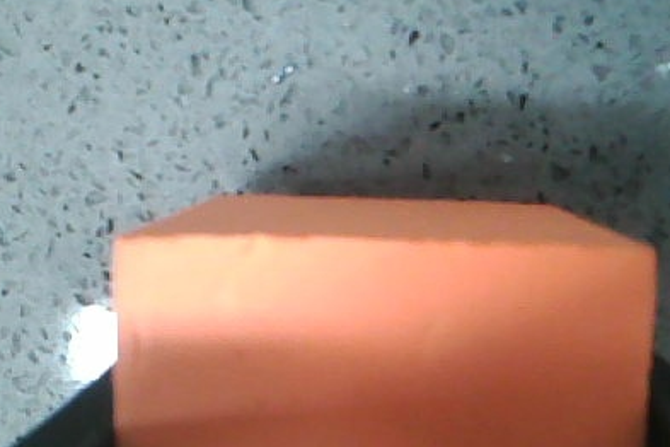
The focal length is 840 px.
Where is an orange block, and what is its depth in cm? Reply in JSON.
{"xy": [372, 389], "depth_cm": 9.1}
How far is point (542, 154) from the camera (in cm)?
15.1
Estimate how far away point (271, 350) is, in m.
0.092
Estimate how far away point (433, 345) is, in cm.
9.1
